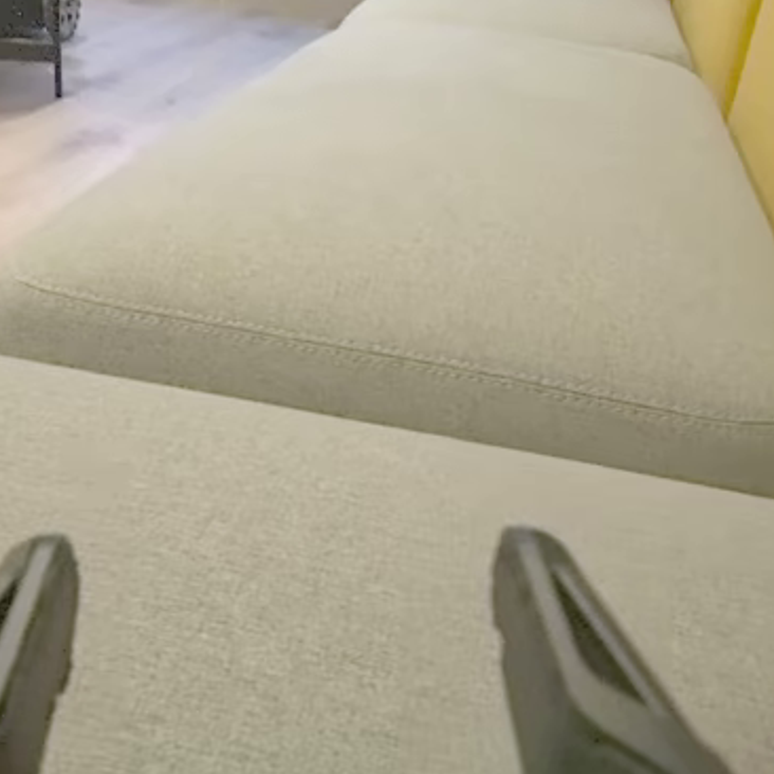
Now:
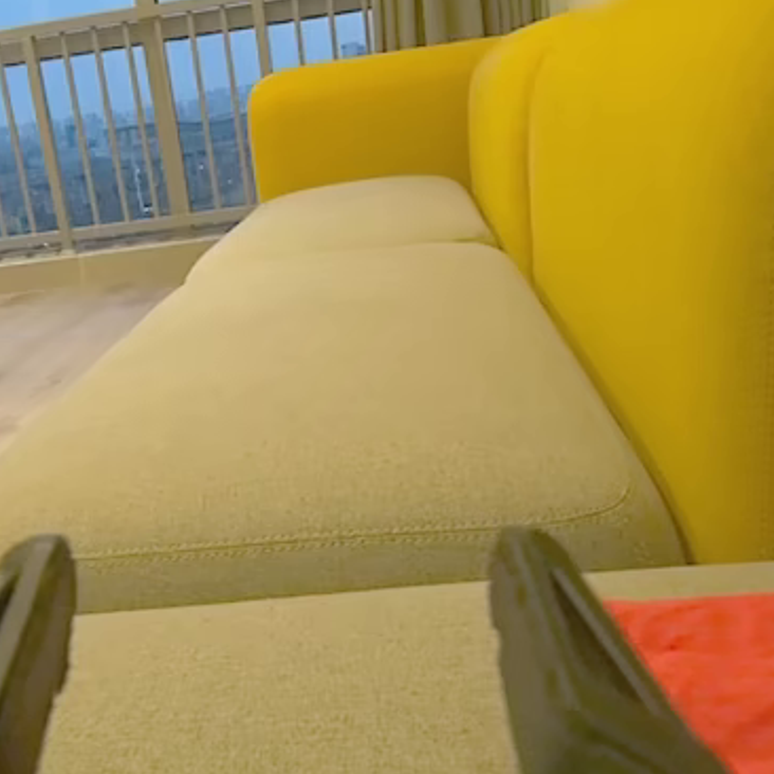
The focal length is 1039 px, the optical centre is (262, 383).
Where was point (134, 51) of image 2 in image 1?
out of view
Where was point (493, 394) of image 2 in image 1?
[675, 248]
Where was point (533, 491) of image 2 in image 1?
[713, 379]
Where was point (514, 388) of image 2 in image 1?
[701, 247]
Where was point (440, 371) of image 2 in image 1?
[617, 204]
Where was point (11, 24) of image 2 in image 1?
out of view
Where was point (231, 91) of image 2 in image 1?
out of view
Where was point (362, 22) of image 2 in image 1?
out of view
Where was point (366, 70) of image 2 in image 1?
out of view
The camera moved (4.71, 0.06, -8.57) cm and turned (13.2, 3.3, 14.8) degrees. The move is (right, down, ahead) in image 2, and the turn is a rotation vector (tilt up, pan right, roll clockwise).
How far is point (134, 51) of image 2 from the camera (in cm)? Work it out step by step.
Same point in image 1: out of view, so can't triangulate
Depth by eye ~ 330.1 cm
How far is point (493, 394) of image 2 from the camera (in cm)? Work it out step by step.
Same point in image 1: (675, 248)
Lens distortion: small
Without the rotation = (675, 248) rotated by (-13.2, -3.3, -14.8) degrees = (586, 396)
Disparity in x = 586 - 493 = 93 px
Pixels from centre = 586 - 262 = 324 px
Depth = (focal length * move right - pixels from centre * move ahead) / disparity = (1039 * 4.71 - 324 * (-8.57)) / 93 = (4893.69 - (-2776.68)) / 93 = 7670.37 / 93 = 82.5 cm
